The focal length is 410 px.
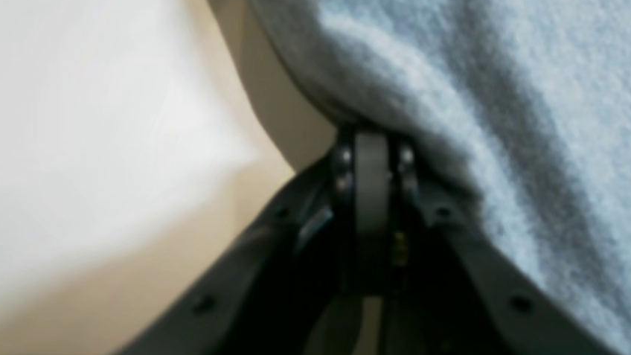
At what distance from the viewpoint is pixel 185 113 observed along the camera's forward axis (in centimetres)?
11.3

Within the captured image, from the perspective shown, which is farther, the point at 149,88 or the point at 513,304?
the point at 149,88

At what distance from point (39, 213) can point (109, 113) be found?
2.8 centimetres

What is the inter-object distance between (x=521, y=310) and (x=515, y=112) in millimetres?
73

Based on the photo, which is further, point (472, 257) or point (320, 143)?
point (320, 143)

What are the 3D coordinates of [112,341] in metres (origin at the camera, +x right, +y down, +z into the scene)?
(-0.049, 0.040, 0.105)

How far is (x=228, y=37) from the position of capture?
11.9 cm

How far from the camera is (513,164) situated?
0.120 metres

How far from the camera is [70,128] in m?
0.106

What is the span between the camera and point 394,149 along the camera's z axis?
103 mm

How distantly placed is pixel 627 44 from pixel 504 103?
2.98 inches

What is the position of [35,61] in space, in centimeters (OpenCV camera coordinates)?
(-6.7, -2.8, 10.6)

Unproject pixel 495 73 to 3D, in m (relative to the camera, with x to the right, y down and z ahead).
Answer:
(0.053, -0.031, 0.113)

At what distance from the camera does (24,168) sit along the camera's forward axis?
0.103m

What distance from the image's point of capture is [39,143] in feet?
0.343

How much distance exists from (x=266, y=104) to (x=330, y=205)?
0.041m

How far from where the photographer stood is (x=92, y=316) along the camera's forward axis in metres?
0.105

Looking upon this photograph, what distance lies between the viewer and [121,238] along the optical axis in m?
0.107

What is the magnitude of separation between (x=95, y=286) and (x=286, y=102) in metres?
0.068

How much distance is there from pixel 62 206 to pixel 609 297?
0.164 metres

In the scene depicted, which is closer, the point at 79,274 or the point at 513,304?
the point at 513,304
